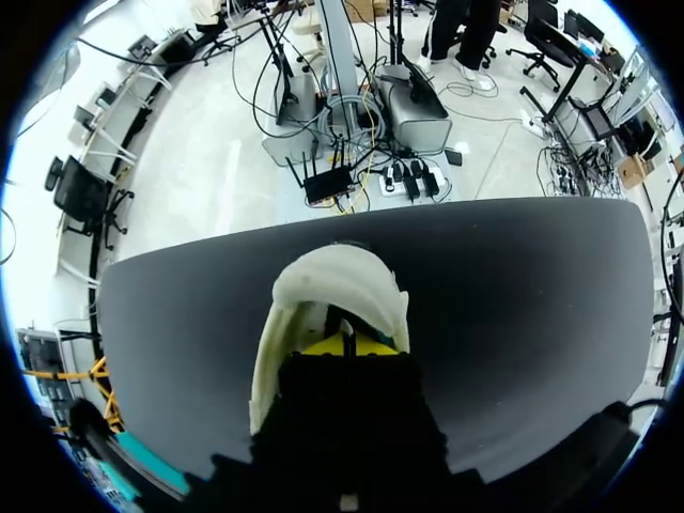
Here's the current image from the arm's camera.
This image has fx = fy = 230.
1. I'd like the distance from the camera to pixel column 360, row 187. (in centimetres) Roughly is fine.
Around 90 cm.
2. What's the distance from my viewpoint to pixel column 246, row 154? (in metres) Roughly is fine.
1.26 m or so.
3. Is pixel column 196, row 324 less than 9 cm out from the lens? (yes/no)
No.
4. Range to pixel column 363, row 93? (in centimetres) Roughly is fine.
That's 76 cm.
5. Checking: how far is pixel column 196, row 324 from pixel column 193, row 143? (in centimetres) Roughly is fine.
roughly 193 cm
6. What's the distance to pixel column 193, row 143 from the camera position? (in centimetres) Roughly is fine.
142 cm from the camera.
